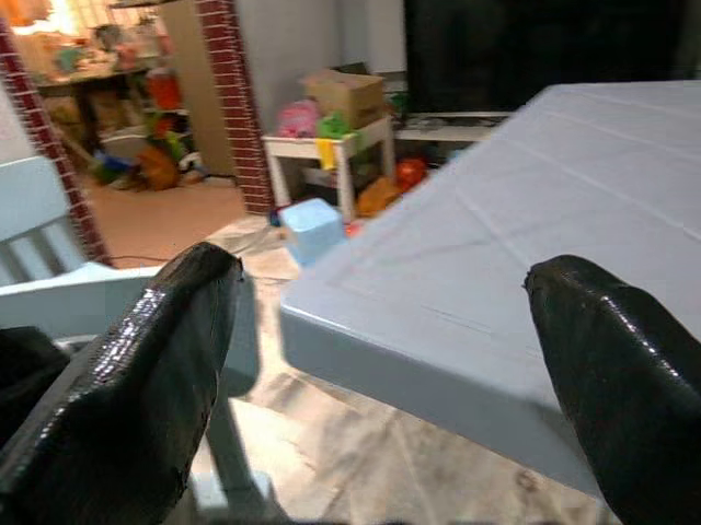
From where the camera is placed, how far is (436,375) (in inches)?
8.18

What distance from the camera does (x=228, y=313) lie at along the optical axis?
94mm

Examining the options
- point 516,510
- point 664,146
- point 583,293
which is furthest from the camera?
point 516,510

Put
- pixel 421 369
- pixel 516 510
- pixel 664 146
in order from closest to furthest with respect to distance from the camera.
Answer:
pixel 421 369, pixel 664 146, pixel 516 510

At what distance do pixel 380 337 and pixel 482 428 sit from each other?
6.3cm

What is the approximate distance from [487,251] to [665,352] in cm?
23.0

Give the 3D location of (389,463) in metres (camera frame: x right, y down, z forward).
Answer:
(0.090, 0.462, 0.994)

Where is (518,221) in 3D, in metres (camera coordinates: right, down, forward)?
(0.122, -0.026, 0.320)

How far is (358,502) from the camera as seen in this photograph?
0.925 m

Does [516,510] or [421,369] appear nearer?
[421,369]

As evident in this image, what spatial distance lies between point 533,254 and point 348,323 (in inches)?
5.05

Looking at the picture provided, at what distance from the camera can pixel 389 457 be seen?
1008mm

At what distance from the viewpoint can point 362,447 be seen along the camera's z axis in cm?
104.1

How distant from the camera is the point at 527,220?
1.051 feet

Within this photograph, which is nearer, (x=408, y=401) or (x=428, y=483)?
(x=408, y=401)

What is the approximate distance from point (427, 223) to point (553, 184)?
0.129 metres

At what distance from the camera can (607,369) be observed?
73mm

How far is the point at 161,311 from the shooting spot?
6.9 centimetres

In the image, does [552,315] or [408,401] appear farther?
[408,401]

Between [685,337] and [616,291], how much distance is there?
12 mm

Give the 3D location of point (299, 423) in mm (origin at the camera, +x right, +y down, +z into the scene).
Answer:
(-126, 422, 1126)

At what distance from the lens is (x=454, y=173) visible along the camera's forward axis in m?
0.428
